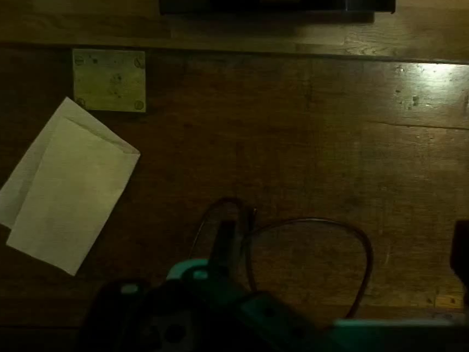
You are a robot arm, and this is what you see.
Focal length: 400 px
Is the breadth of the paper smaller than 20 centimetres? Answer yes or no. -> Yes.
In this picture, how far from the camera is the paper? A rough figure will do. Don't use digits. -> Forty-seven centimetres.
